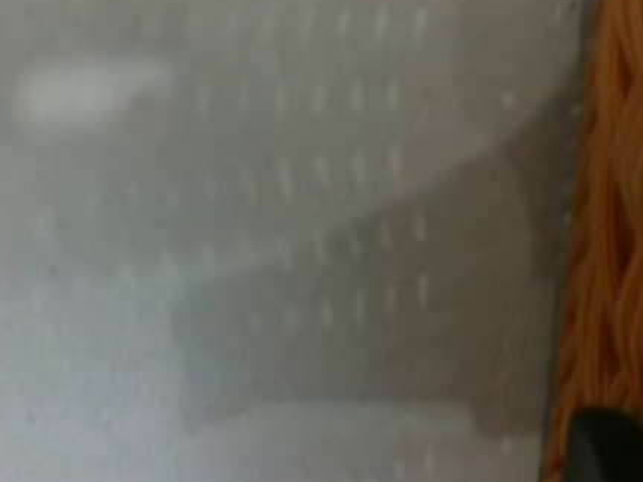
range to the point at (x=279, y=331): 139 mm.
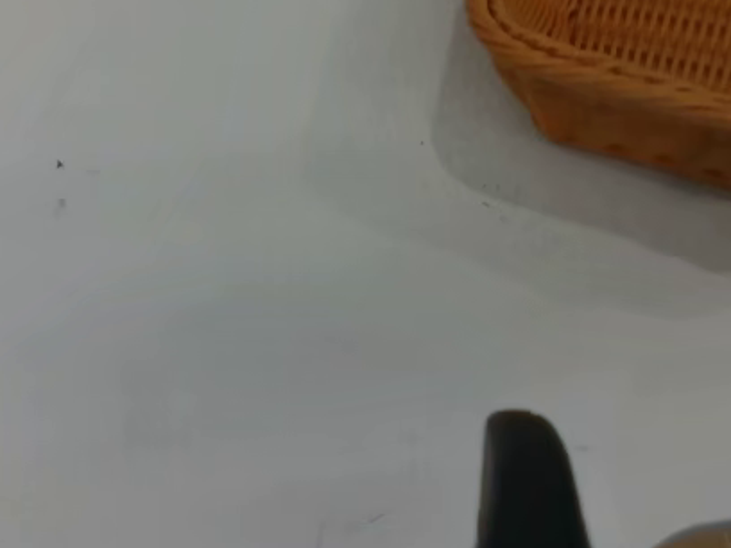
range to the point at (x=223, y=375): 456 mm.
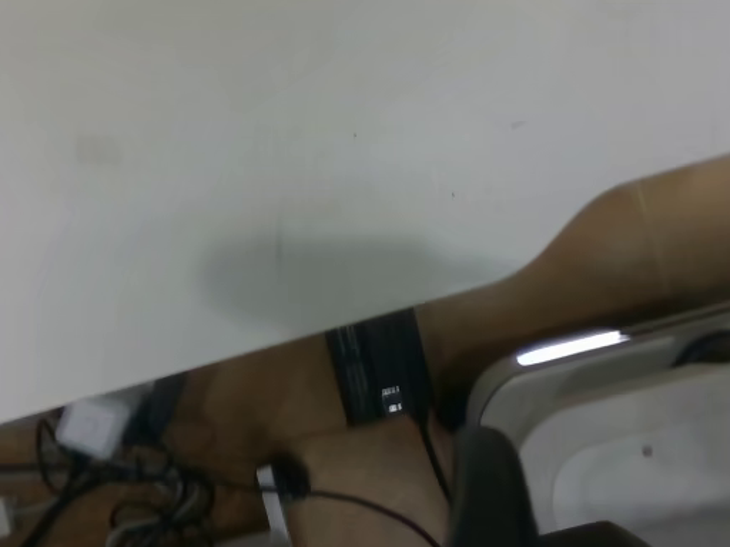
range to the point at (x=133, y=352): 370 mm.
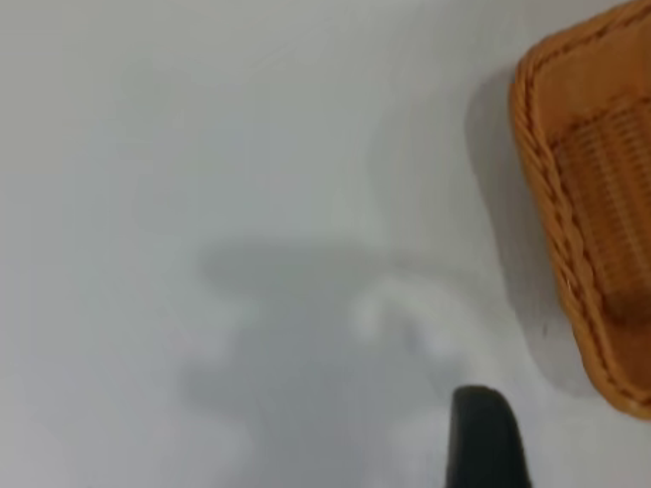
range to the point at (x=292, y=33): 530 mm.
